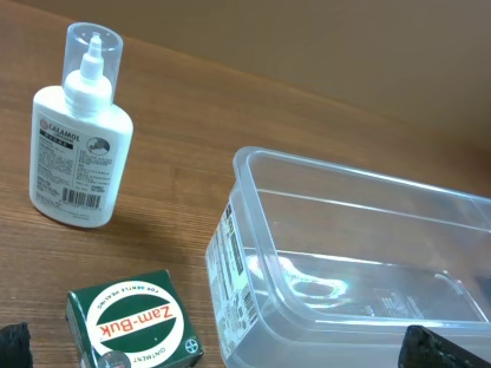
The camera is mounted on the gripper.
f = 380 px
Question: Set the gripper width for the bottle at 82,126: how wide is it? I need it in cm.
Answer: 6.2 cm

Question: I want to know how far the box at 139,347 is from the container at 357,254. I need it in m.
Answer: 0.234 m

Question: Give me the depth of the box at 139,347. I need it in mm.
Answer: 210 mm

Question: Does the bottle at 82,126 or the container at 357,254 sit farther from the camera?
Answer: The container

